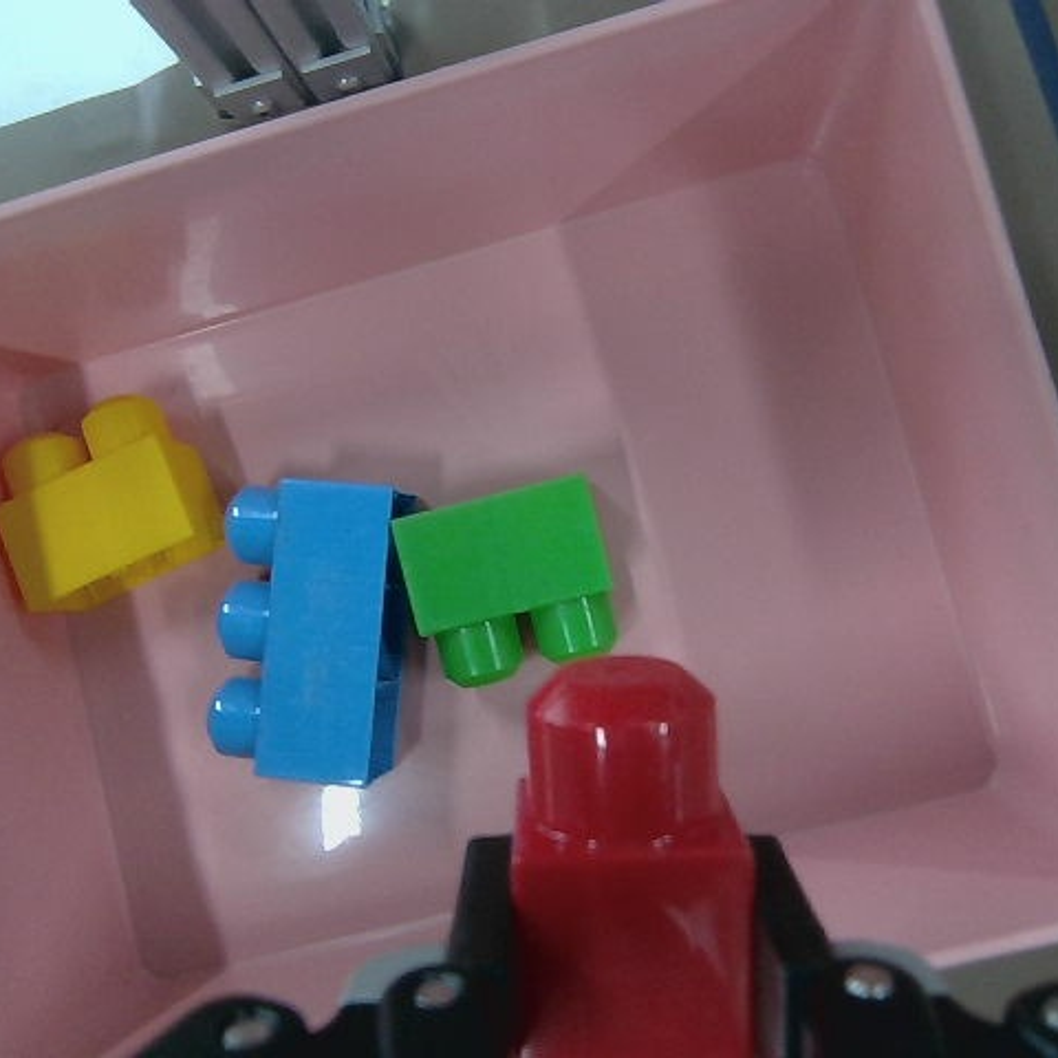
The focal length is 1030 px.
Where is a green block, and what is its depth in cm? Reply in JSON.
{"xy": [490, 560], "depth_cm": 31.9}
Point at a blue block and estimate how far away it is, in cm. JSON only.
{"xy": [325, 622], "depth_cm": 32.5}
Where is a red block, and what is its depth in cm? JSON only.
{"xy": [633, 860], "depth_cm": 13.6}
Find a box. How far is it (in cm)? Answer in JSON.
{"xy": [671, 252], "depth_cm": 35.5}
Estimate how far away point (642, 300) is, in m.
0.355
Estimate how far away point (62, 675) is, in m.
0.361
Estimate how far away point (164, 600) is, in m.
0.368
